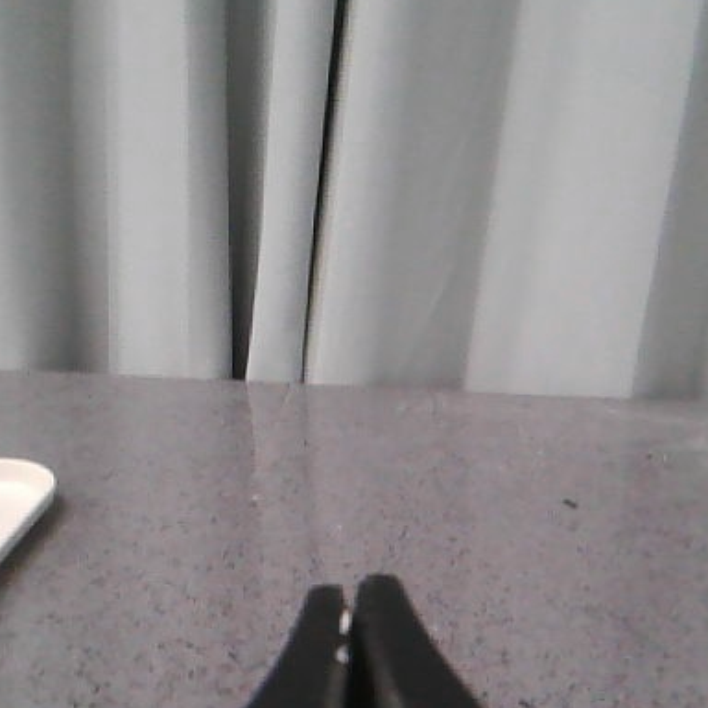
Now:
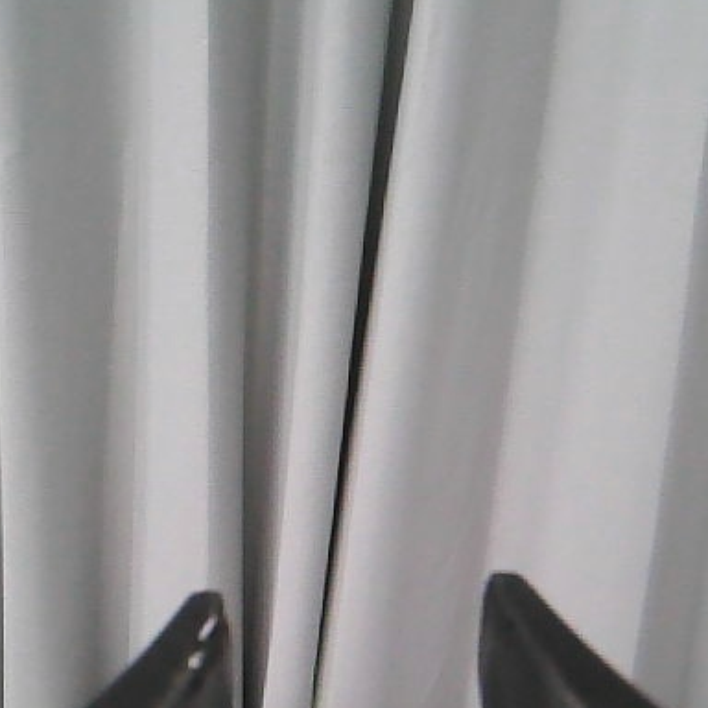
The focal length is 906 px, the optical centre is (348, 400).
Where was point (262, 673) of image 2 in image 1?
[253, 283]
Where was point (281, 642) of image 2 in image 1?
[273, 240]
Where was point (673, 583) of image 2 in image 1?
[704, 170]
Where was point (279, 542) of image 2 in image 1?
[270, 120]
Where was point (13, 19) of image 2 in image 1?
out of view
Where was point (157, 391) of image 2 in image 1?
out of view
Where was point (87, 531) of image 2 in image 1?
[57, 123]
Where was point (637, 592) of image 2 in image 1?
[664, 173]
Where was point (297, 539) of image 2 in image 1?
[290, 112]
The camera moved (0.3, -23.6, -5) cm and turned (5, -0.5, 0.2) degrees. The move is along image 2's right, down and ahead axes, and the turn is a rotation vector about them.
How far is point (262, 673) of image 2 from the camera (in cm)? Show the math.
Same point in image 1: (253, 283)
Lens distortion: small
Without the rotation = (253, 283) rotated by (-5, 0.5, -0.2) degrees = (261, 363)
Parallax in y = 363 - 673 = -310 px
Pixels from centre = 363 - 400 = -37 px
Depth = (focal length * move down - pixels from centre * move ahead) / parallax = (906 * (-23.6) - (-37) * (-5)) / (-310) = (-21381.6 - 185) / (-310) = -21566.6 / (-310) = 69.6 cm
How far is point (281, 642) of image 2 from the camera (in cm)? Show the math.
Same point in image 1: (273, 240)
Lens distortion: small
Without the rotation = (273, 240) rotated by (-5, 0.5, -0.2) degrees = (281, 321)
Parallax in y = 321 - 642 = -321 px
Pixels from centre = 321 - 400 = -79 px
Depth = (focal length * move down - pixels from centre * move ahead) / parallax = (906 * (-23.6) - (-79) * (-5)) / (-321) = (-21381.6 - 395) / (-321) = -21776.6 / (-321) = 67.8 cm
